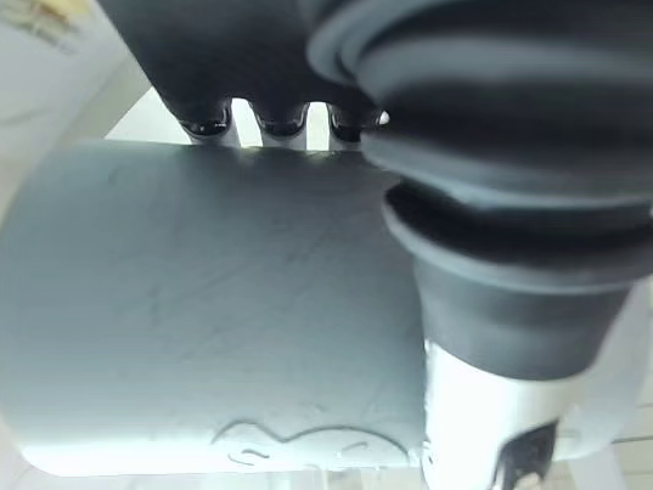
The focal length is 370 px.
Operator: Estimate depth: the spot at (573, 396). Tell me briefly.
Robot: Roughly 6.4 centimeters.
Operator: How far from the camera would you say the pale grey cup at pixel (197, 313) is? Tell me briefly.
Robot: 8.2 centimeters or so.
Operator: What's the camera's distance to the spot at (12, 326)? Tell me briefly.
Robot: The depth is 8.2 centimeters.
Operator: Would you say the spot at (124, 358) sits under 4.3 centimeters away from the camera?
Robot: no
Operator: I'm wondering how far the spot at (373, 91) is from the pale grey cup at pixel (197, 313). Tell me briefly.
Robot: My estimate is 5.9 centimeters.
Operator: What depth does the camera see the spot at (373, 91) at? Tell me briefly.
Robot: It's about 5.3 centimeters away.
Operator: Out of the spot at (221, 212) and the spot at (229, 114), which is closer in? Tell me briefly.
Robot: The spot at (221, 212), it seems.
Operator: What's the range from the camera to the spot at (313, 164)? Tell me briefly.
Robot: 9.5 centimeters from the camera.
